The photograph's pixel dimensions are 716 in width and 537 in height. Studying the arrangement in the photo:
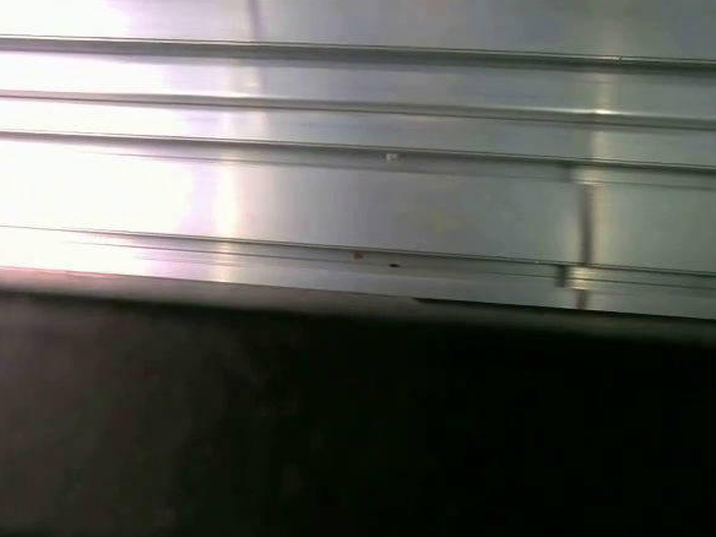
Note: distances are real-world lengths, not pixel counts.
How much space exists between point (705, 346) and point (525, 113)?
4.10 inches

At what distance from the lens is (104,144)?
211 mm

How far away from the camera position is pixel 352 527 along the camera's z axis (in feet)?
0.507

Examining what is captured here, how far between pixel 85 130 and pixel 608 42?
0.707 feet

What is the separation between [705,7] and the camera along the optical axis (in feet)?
0.589

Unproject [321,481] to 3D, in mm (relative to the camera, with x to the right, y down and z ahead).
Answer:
(-12, 69, 157)

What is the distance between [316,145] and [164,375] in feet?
0.345

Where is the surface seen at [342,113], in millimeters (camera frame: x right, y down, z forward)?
(-6, -63, 198)

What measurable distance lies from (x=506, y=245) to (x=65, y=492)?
18.5 cm

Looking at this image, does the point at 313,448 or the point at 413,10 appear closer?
the point at 313,448

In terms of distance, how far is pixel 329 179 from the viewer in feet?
0.661

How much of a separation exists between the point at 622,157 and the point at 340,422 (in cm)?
14.6

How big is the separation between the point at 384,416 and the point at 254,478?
1.91 inches

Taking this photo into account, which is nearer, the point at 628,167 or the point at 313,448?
the point at 313,448

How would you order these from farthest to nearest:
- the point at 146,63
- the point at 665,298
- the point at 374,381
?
the point at 146,63 → the point at 665,298 → the point at 374,381

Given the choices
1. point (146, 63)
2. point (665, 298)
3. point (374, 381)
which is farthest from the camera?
point (146, 63)

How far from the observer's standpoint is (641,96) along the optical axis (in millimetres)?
184

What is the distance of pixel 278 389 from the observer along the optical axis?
16.0cm

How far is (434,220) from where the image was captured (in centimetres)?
19.7

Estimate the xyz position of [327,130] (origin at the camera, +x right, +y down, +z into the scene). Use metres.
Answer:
(-0.012, -0.056, 0.199)

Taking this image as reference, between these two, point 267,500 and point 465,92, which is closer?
point 267,500

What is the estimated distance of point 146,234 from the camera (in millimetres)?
210

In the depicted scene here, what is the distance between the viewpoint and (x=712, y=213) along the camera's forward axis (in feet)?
0.605
